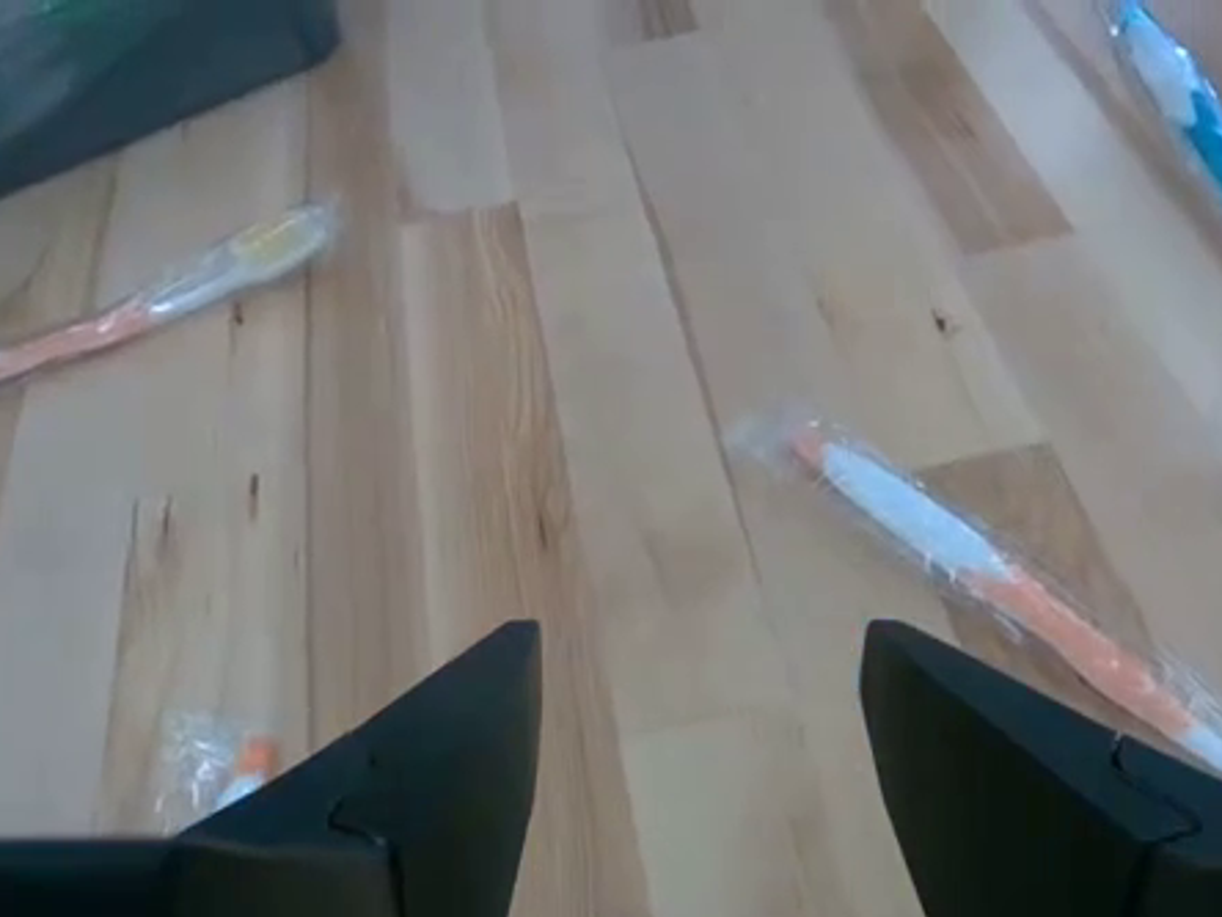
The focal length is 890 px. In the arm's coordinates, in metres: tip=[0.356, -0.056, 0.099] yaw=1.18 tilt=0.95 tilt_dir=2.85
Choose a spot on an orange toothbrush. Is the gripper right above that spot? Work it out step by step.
Orange toothbrush: at (1016, 596)
Spot straight below the gripper: (747, 862)
Gap right in the image: about 0.071 m
Gap up in the image: about 0.061 m
Image right, in the arm's axes = (cos(yaw), sin(yaw)) = (cos(1.18), sin(1.18)) = (0.381, 0.925)
Image up, in the arm's axes = (-sin(yaw), cos(yaw)) = (-0.925, 0.381)
Move = gap right * image right + gap up * image up = 0.071 * (0.381, 0.925) + 0.061 * (-0.925, 0.381) = (-0.029, 0.089) m
Goal = tip + move = (0.356, -0.056) + (-0.029, 0.089) = (0.327, 0.033) m
Distance to move = sqrt((-0.029)^2 + 0.089^2) = 0.094 m
Lined up (within 0.02 m)? 0.094 >= 0.02, so no
